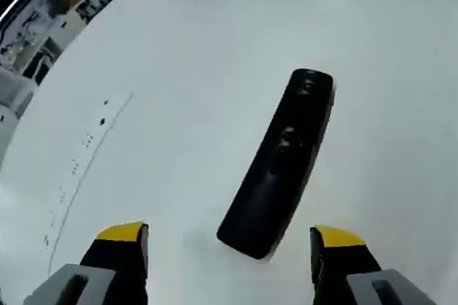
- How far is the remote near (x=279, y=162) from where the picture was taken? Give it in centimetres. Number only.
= 14.4
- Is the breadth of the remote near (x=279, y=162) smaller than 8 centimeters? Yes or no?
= Yes.
